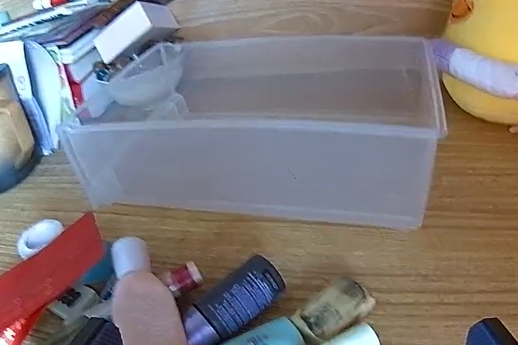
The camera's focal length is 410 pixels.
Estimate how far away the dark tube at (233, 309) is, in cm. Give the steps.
Real size ≈ 2.7 cm
Edge pixels: (215, 284), (247, 328)
Size in the image = √((247 − 215)² + (328 − 284)²) = 54 px
Depth = focal length × real size / size in the image = 410 × 2.7 / 54 = 20.5 cm
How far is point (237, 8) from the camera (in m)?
0.416
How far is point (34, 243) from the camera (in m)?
0.248
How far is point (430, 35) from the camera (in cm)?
40.1
